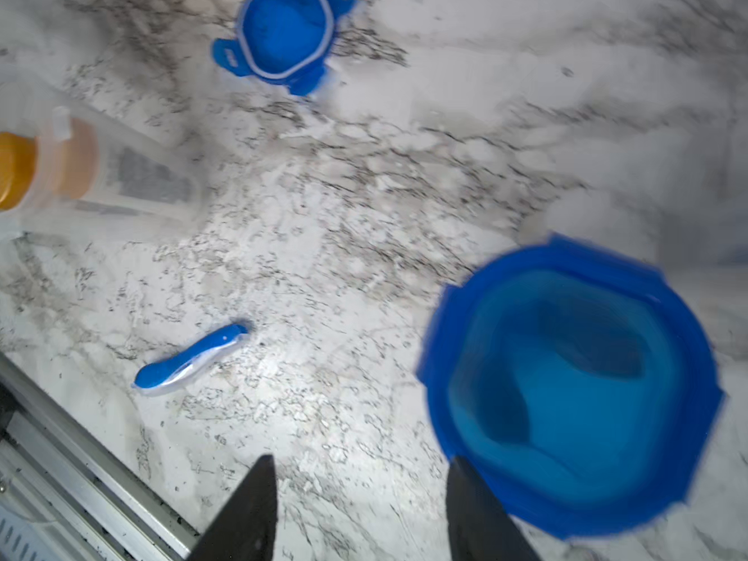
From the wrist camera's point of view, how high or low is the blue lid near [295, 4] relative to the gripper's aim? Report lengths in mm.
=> 128 up
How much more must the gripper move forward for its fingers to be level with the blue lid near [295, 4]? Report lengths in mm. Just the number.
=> 308
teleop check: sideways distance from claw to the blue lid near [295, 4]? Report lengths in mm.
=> 59 to the left
